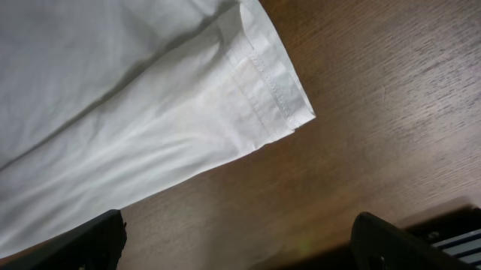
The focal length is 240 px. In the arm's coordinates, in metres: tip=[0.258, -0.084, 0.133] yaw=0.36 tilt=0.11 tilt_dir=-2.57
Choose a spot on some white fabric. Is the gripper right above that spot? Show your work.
White fabric: pixel (214, 101)
Going straight down, the gripper lands at: (255, 104)
Gap right in the image ≈ -0.038 m
Gap up in the image ≈ 0.001 m
Image right, in the arm's axes = (cos(yaw), sin(yaw)) = (cos(0.36), sin(0.36)) = (0.936, 0.352)
Image up, in the arm's axes = (-sin(yaw), cos(yaw)) = (-0.352, 0.936)
Move = gap right * image right + gap up * image up = -0.038 * (0.936, 0.352) + 0.001 * (-0.352, 0.936) = (-0.036, -0.012) m
New position = tip + move = (0.258, -0.084) + (-0.036, -0.012) = (0.222, -0.096) m
Length of the move = sqrt((-0.036)^2 + (-0.012)^2) = 0.038 m
Lined up (within 0.02 m)? 0.038 >= 0.02, so no
